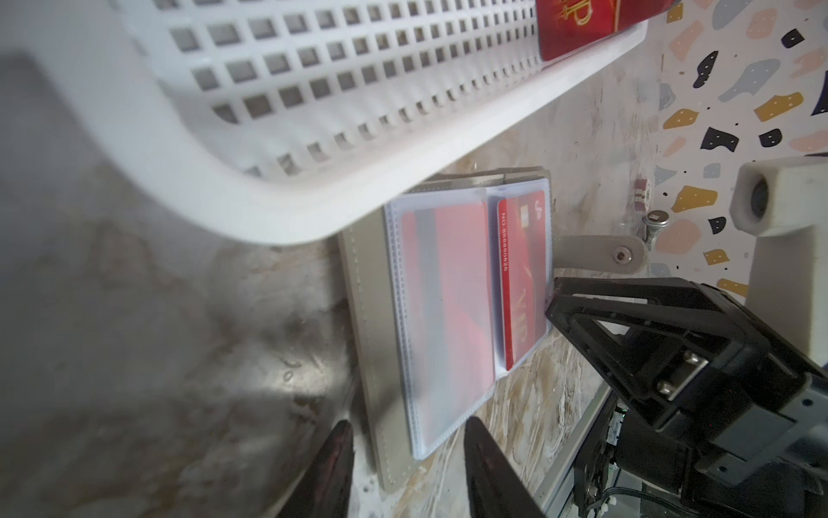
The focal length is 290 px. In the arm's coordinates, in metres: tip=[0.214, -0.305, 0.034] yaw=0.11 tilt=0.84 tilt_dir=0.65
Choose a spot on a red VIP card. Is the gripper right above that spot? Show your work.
Red VIP card: at (522, 213)
Where the gripper would land: (382, 416)
Offset right in the image ≈ 0.084 m
Offset up in the image ≈ 0.074 m
Image right, in the arm's axes = (cos(yaw), sin(yaw)) = (cos(0.11), sin(0.11)) = (0.994, 0.110)
Image up, in the arm's axes = (-sin(yaw), cos(yaw)) = (-0.110, 0.994)
Move = offset right × image right + offset up × image up = 0.084 × (0.994, 0.110) + 0.074 × (-0.110, 0.994) = (0.075, 0.083) m
Goal = tip + move = (0.214, -0.305) + (0.075, 0.083) = (0.289, -0.222) m
Length of the move = √(0.075² + 0.083²) = 0.112 m
Lined up (within 0.02 m)? 0.112 ≥ 0.02, so no
